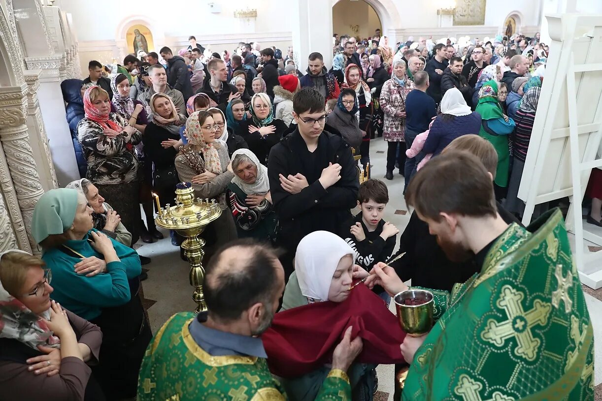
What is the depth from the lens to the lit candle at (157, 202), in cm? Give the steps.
Edges: (154, 192), (158, 213)
Real size across the view ≈ 15.3 cm
Size in pixels = √((158 − 154)² + (213 − 192)²) = 21 px
Focal length ≈ 420 px
Distance = focal length × real size / size in pixels = 420 × 15.3 / 21 = 306.0 cm
